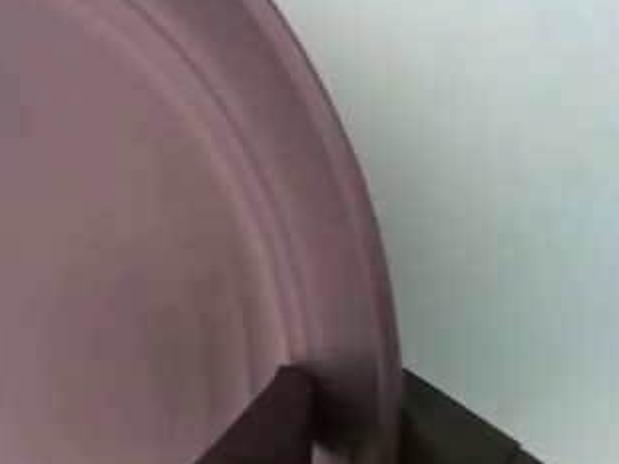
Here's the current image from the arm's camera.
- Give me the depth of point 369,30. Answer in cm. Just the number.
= 10.8
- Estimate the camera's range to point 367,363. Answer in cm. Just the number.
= 9.8
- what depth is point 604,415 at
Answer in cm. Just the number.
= 10.8
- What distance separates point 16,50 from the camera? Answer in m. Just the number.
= 0.108
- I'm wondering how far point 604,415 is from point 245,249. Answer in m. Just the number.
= 0.066
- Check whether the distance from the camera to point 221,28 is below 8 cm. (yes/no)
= no
